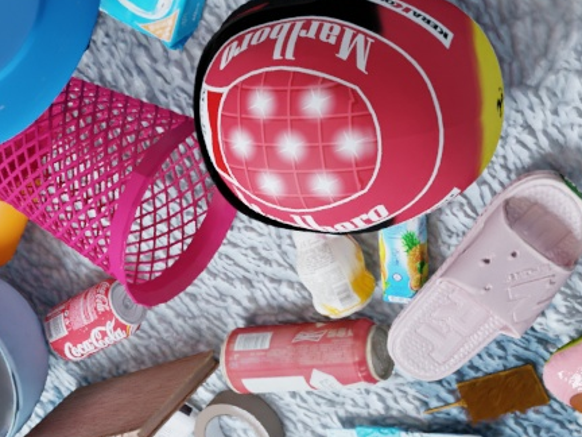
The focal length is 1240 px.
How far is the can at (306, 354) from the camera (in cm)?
120.9
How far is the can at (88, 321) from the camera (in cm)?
130.1
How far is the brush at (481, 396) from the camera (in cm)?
118.0
